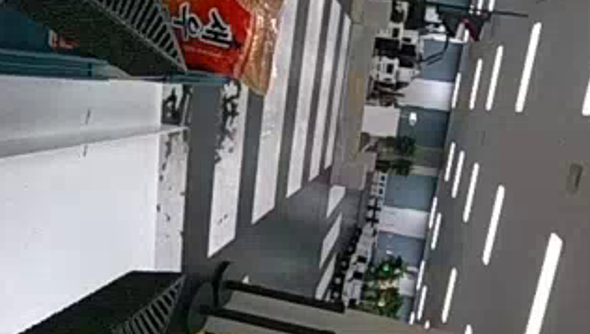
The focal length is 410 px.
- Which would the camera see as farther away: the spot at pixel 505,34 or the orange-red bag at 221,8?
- the spot at pixel 505,34
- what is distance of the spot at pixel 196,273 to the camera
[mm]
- 2514 mm
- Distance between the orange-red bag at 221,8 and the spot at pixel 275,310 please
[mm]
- 2915 mm
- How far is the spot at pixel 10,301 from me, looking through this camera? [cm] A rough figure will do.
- 41 cm
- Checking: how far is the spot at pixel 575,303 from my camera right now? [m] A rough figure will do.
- 3.10 m
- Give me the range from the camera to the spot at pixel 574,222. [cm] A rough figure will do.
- 337 cm
